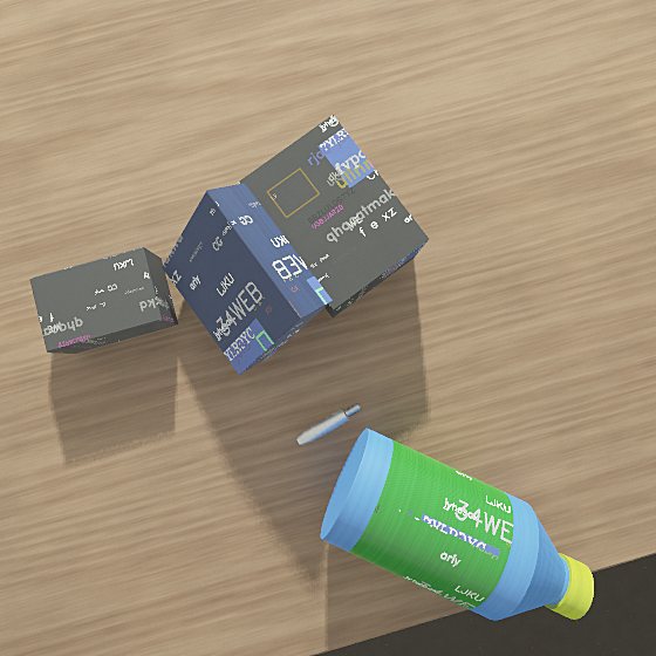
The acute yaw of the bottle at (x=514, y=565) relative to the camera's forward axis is 65 deg.
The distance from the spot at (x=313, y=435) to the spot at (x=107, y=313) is 145 mm.
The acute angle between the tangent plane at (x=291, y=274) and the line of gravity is 45 deg.
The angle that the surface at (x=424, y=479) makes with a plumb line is 44 deg.
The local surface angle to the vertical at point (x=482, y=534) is 69 deg.
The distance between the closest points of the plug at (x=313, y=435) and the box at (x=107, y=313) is 107 mm.
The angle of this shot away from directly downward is 5 deg.
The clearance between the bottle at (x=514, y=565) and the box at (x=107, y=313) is 137 mm.
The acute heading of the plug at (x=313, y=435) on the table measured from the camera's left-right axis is 30 deg.
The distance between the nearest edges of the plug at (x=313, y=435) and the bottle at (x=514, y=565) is 12 mm.
